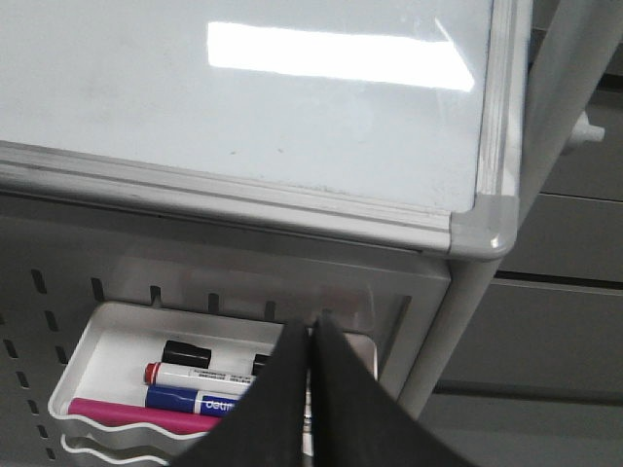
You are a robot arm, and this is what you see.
Query: Which of these two is further from the camera: the whiteboard at pixel (215, 127), the blue marker at pixel (190, 399)? Tell me briefly.
Result: The blue marker is farther.
Query: Let me check the distance from the black cap at pixel (187, 353) to the whiteboard at pixel (215, 127). Answer in inches. Tell me briefly.
Result: I'd say 6.9 inches.
Query: What's the range from the camera to the grey frame post at pixel (467, 311)? Answer in inches. Tell me briefly.
Result: Estimated at 12.1 inches.
Query: Depth check: which is nearer the camera, the black cap at pixel (187, 353) or the spot at (206, 243)? Tell me briefly.
Result: The spot at (206, 243) is the nearer one.
Query: Say the depth of the spot at (594, 343). Answer in inches. Tell me briefly.
Result: It's roughly 38.3 inches from the lens.
Query: Which is farther out, the spot at (56, 228) or the spot at (442, 123)? Tell me briefly.
Result: That's the spot at (56, 228).
Query: Please compute the straight-line distance between the blue marker at pixel (190, 399) and the spot at (442, 123). Answer in inches. Tell me briefly.
Result: approx 8.9 inches
